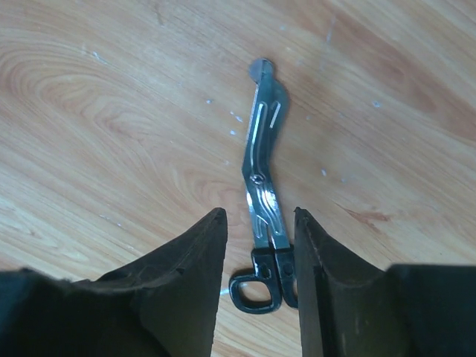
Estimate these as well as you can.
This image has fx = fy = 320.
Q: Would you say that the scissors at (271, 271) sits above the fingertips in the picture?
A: no
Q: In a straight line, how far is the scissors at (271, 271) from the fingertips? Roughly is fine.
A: 5cm
